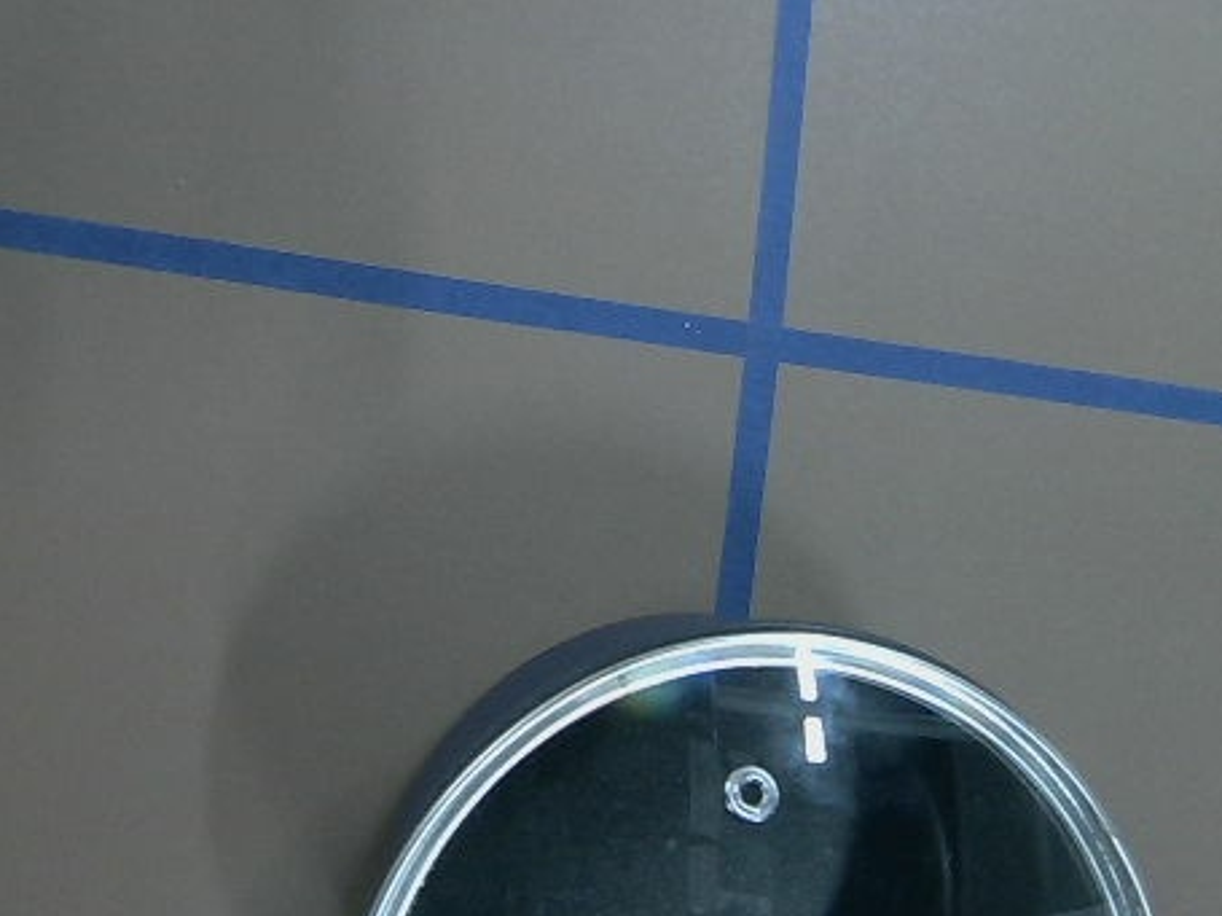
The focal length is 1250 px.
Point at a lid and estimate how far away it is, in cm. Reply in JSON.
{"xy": [707, 844], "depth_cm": 33.4}
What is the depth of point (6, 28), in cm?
32.7
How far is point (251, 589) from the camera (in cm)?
32.9
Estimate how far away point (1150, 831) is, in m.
0.36
